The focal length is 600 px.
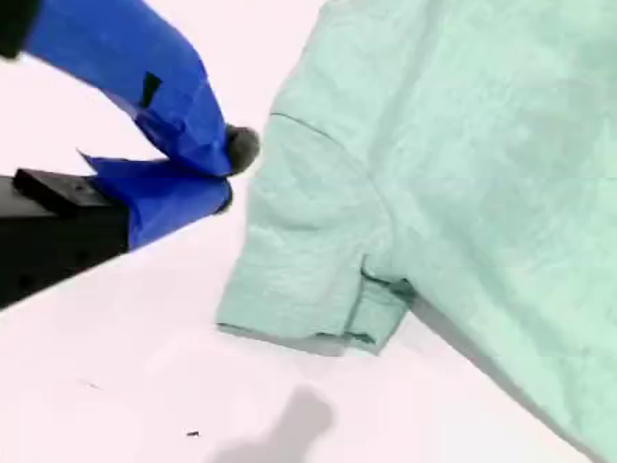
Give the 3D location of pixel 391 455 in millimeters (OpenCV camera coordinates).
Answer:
(22, 68, 171)

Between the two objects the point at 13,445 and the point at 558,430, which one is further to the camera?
the point at 13,445

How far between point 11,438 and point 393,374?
166mm

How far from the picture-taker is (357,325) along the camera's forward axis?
18.8cm

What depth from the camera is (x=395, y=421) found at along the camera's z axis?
0.572ft

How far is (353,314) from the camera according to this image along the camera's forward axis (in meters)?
0.19

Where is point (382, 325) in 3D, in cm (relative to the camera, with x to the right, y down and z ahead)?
(2.2, 3.1, 18.4)

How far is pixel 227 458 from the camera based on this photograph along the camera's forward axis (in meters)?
0.20

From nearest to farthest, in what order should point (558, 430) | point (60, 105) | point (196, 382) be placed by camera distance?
point (558, 430)
point (196, 382)
point (60, 105)

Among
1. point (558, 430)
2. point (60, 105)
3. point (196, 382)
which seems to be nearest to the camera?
point (558, 430)

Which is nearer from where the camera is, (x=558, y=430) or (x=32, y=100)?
(x=558, y=430)

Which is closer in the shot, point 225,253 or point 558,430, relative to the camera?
point 558,430

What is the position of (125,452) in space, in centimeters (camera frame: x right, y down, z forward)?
(-6.5, 8.6, 21.7)

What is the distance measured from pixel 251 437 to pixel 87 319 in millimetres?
99

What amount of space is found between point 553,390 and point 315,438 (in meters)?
0.07

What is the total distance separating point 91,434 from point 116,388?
20 mm

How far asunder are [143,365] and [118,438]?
28mm

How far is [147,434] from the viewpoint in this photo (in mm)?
215

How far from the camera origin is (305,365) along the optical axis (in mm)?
195

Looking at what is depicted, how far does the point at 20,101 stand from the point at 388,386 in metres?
0.30

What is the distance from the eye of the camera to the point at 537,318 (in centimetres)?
16.1

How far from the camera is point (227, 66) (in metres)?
0.28

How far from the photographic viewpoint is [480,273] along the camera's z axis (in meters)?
0.17
